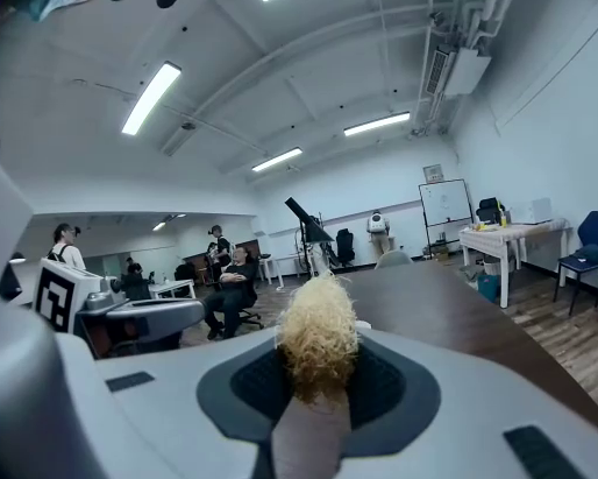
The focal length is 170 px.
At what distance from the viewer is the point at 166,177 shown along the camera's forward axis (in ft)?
10.50

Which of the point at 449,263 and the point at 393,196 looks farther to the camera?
the point at 393,196

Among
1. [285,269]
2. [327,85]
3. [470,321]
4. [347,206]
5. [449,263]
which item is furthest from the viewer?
[285,269]

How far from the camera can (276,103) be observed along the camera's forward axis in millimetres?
2656

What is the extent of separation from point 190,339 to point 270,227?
3718 millimetres

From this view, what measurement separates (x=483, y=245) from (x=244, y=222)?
5664 millimetres

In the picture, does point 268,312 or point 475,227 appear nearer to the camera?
point 475,227

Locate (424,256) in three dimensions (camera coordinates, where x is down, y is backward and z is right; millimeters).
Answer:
(408, -3438, 2882)

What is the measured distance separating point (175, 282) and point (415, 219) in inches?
214.81

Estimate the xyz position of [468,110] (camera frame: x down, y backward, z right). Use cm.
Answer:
(-242.2, -186.7, 297.7)

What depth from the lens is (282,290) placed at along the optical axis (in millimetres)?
3952

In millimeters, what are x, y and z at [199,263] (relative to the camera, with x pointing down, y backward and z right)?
(781, -5442, -3255)

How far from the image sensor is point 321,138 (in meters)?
3.68

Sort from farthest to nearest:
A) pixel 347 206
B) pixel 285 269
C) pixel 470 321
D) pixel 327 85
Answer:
pixel 285 269, pixel 347 206, pixel 327 85, pixel 470 321

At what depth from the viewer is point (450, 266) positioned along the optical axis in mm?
2584

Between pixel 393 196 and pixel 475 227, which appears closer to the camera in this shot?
pixel 475 227

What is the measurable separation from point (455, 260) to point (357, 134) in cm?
353.6

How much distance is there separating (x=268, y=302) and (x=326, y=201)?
2.84m

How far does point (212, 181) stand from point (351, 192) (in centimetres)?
351.4

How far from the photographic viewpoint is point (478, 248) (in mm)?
1351

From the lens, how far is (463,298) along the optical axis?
1.366ft

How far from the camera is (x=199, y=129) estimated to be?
2.86m

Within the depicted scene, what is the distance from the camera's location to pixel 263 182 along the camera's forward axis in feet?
17.59
